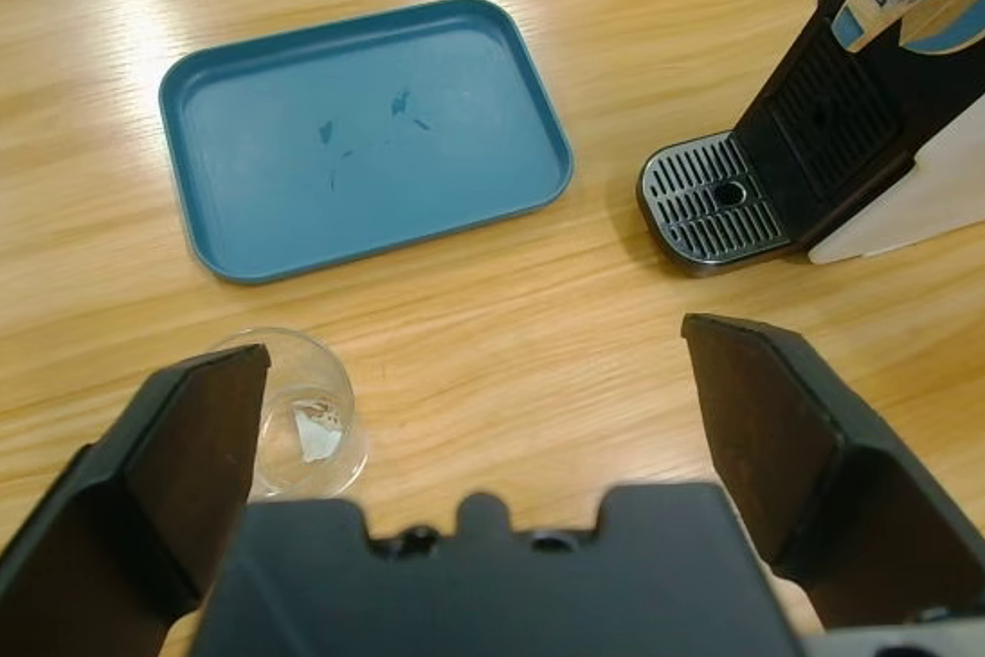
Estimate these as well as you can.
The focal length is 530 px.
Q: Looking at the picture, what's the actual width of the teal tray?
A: 24.1 centimeters
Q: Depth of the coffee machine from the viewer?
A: 21.6 centimeters
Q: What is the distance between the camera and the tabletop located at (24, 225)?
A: 31.8 centimeters
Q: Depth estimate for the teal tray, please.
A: 34.7 centimeters
